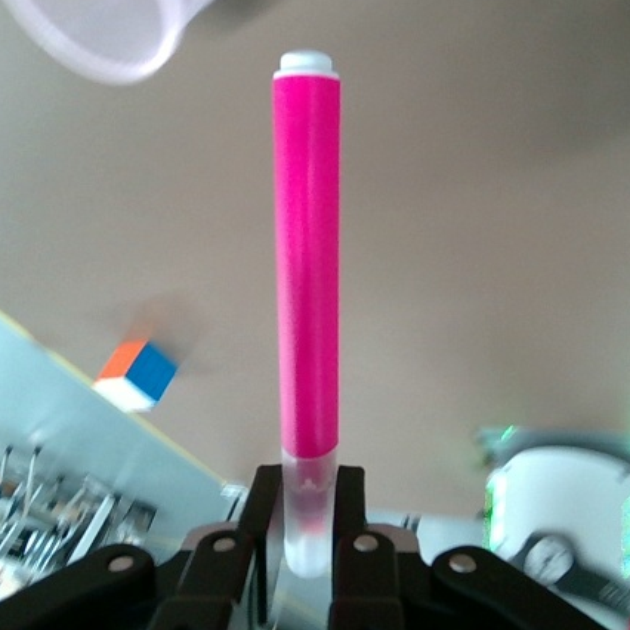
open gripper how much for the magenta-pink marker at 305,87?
0.5 inches.
